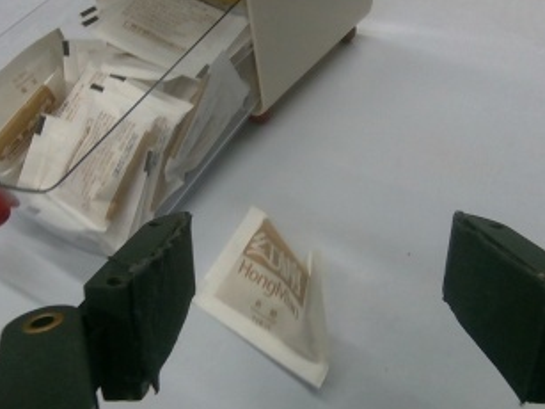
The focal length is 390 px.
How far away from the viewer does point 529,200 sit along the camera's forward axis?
18.8cm

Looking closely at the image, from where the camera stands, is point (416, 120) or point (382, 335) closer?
point (382, 335)

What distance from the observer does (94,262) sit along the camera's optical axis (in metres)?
0.189

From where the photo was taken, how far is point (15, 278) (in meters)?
0.187

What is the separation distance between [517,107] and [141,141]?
0.735 feet

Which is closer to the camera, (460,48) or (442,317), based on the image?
(442,317)

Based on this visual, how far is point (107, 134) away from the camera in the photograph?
0.170 metres

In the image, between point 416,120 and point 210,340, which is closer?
point 210,340

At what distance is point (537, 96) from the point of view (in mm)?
242

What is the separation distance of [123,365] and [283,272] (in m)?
0.086

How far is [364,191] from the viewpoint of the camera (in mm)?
202

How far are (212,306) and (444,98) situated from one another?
198 millimetres

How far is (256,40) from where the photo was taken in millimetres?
196

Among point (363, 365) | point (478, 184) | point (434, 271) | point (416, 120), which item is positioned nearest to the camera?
point (363, 365)

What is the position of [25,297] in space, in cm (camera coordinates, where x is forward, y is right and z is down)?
(17.9, -11.3, 4.3)

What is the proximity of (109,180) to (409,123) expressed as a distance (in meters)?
0.174

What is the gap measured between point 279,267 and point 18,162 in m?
0.149

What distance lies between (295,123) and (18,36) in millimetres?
161

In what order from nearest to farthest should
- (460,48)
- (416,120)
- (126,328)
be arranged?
(126,328)
(416,120)
(460,48)

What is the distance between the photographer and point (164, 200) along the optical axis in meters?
0.187

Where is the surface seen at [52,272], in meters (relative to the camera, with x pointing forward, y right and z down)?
(0.187, -0.106, 0.033)

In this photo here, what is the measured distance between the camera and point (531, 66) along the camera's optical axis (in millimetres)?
266

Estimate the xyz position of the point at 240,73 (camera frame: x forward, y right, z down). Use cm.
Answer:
(20.0, -1.6, -6.7)
